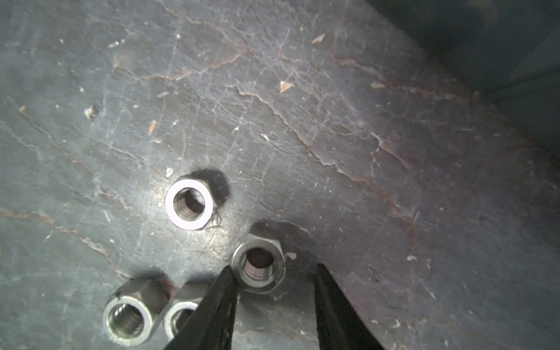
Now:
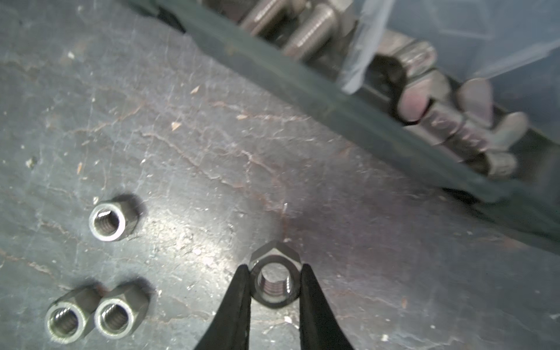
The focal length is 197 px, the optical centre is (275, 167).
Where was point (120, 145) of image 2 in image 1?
[208, 104]
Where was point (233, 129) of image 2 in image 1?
[363, 101]
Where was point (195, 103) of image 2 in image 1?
[317, 57]
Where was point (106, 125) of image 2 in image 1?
[192, 73]
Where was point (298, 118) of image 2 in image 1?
[457, 97]
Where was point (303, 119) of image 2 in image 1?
[464, 100]
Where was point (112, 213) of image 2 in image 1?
[191, 191]
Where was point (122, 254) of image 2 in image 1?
[196, 245]
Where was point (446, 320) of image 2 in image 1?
out of view
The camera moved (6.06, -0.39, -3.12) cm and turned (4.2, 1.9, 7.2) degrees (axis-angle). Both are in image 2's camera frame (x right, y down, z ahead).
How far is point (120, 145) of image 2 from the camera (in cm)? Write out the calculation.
In image 1: (208, 104)
Lens distortion: small
With the camera's turn undone = (208, 104) rotated by (-4.2, -1.9, -7.2) degrees = (196, 128)
Shift in x = 196 - 120 = 76 px
Pixels from centre = 196 - 275 = -79 px
Depth = (focal length × move right - pixels from centre × move ahead) / shift = (197 × 6.06 - (-79) × (-3.12)) / 76 = (1193.82 - 246.48) / 76 = 947.34 / 76 = 12.5 cm
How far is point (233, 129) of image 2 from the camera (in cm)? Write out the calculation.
In image 1: (363, 101)
Lens distortion: small
With the camera's turn undone = (363, 101) rotated by (-4.2, -1.9, -7.2) degrees = (346, 108)
Shift in x = 346 - 233 = 113 px
Pixels from centre = 346 - 275 = 71 px
Depth = (focal length × move right - pixels from centre × move ahead) / shift = (197 × 6.06 - 71 × (-3.12)) / 113 = (1193.82 - (-221.52)) / 113 = 1415.34 / 113 = 12.5 cm
